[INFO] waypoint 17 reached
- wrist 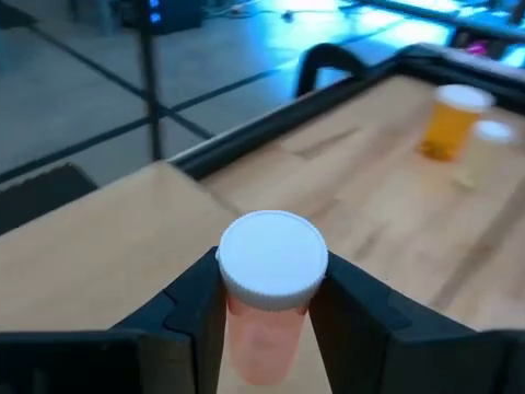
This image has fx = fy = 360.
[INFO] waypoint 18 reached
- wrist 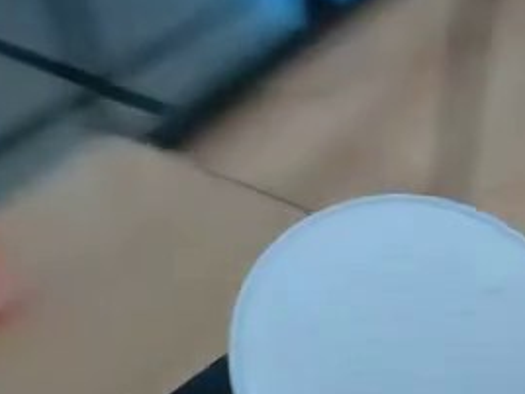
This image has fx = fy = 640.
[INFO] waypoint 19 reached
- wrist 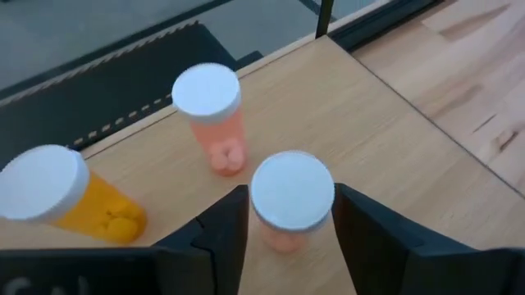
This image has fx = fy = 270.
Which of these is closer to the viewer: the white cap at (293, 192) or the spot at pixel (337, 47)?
the white cap at (293, 192)
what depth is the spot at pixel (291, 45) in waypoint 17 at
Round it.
~305 cm
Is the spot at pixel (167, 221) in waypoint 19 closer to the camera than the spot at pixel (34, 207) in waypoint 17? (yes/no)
yes
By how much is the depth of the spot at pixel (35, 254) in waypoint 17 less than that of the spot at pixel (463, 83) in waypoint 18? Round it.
28 cm
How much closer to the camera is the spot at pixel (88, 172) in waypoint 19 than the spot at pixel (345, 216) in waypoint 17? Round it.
21 cm
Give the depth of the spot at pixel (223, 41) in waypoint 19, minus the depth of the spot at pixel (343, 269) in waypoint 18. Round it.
142 cm
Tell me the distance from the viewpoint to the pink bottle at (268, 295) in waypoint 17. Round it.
~8 cm
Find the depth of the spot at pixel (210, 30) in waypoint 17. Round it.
~318 cm
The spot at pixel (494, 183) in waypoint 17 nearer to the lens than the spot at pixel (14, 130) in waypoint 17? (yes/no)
yes
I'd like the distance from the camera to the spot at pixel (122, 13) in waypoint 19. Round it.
~166 cm
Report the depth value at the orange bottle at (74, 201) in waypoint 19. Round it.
~9 cm
